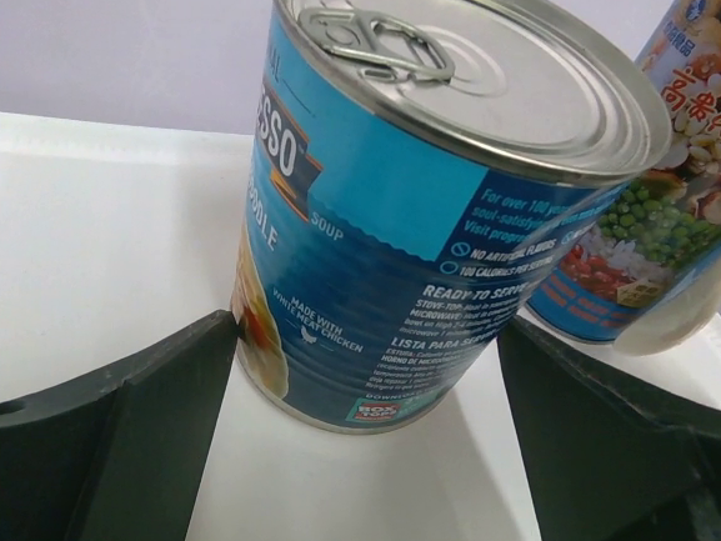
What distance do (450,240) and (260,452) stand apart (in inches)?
3.47

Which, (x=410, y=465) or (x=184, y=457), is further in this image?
(x=410, y=465)

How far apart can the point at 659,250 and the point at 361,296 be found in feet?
0.368

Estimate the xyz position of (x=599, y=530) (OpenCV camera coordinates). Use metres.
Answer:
(0.041, 0.045, 0.083)

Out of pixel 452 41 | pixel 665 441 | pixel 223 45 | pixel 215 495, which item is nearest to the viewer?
pixel 665 441

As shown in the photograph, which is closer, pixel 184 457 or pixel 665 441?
pixel 665 441

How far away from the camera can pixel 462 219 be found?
83 mm

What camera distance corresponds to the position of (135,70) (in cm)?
30.5

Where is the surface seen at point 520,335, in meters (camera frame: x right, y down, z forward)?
(0.043, 0.017, 0.130)

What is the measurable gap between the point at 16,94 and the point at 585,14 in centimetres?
38.3

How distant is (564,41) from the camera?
0.112m

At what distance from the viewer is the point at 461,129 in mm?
74

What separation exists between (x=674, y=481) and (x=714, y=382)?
17.3cm

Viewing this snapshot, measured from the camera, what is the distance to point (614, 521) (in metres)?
0.078

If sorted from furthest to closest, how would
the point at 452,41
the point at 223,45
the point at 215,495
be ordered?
the point at 223,45
the point at 215,495
the point at 452,41

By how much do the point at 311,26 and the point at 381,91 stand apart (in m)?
0.019

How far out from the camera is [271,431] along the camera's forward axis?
0.142m

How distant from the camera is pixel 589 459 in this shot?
0.086 meters

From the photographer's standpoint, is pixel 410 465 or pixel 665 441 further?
pixel 410 465

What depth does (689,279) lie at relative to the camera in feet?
0.521

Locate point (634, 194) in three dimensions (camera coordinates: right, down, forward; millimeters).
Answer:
(86, -24, 150)

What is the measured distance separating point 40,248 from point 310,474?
11.0 cm

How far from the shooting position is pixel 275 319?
0.121m
